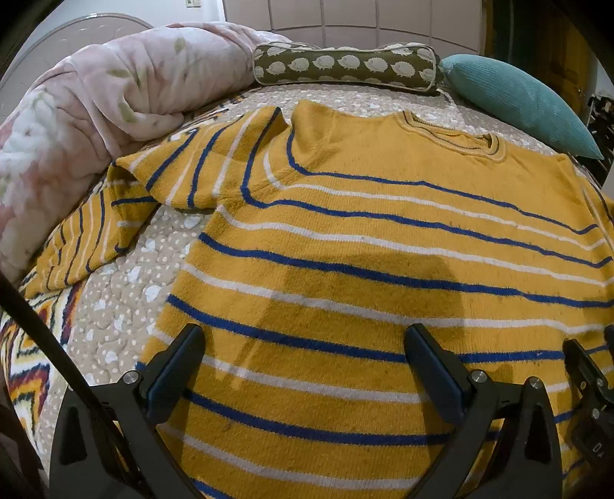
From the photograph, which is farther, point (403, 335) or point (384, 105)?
point (384, 105)

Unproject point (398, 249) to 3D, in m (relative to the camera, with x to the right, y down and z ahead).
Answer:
(0.051, -0.004, 0.122)

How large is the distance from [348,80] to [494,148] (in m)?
0.325

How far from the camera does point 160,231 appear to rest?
159 millimetres

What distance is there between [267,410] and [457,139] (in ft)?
1.005

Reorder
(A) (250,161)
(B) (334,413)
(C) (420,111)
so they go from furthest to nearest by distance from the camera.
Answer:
1. (C) (420,111)
2. (A) (250,161)
3. (B) (334,413)

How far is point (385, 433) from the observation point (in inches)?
2.91

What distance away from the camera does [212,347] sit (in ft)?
0.328

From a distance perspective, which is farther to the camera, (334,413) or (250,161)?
(250,161)

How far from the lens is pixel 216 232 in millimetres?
134

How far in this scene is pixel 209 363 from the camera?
0.096m

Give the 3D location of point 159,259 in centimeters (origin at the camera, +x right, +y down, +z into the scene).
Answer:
(-10.2, 0.2, 14.3)

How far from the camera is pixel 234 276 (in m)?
0.121

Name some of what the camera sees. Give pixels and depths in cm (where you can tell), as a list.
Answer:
- pink floral duvet (96, 127)
- yellow sweater (384, 238): 12.7 cm

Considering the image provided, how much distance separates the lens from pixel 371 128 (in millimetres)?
218

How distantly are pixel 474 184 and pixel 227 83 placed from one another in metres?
0.510

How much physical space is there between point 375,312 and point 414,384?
0.130 feet

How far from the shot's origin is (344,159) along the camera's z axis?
0.181 meters
